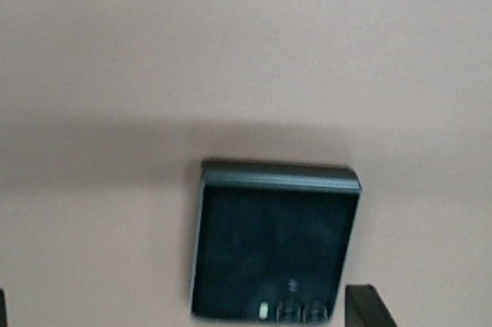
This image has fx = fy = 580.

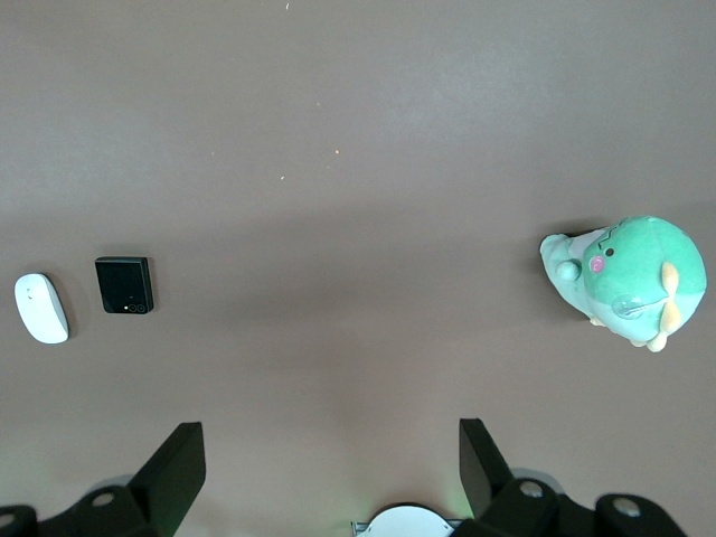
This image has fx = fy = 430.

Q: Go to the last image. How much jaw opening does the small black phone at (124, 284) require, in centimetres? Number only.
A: 7.6
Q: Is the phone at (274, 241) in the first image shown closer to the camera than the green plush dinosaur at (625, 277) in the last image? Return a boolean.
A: True
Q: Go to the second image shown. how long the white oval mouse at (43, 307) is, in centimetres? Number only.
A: 11.2
